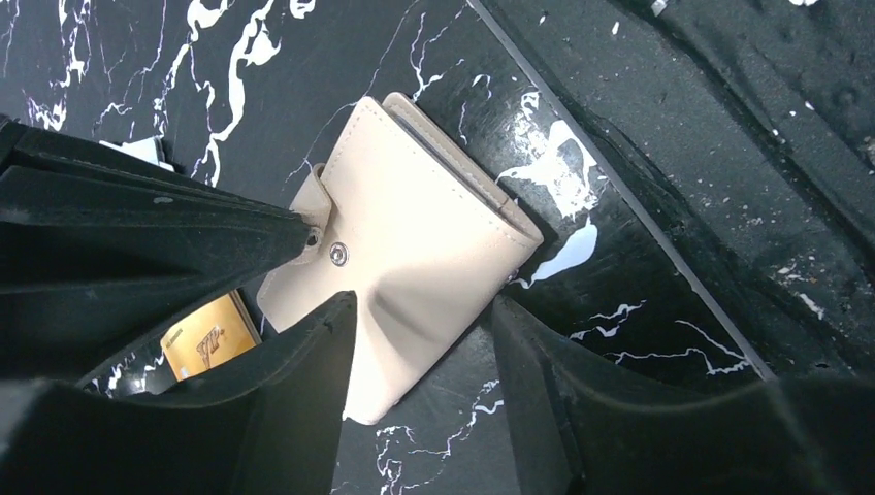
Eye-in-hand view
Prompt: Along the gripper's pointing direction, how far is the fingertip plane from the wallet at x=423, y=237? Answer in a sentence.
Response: To be level with the wallet at x=423, y=237, the gripper must still advance 0.6 in.

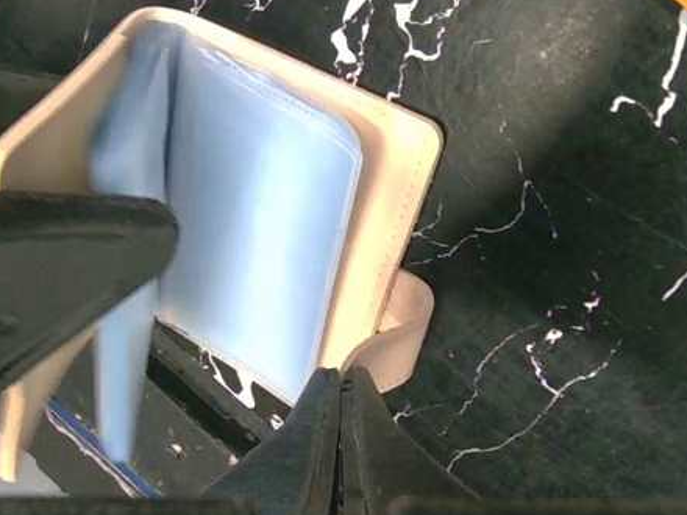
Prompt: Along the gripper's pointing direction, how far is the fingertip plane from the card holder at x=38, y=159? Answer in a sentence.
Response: To be level with the card holder at x=38, y=159, the gripper must still advance 0.7 in.

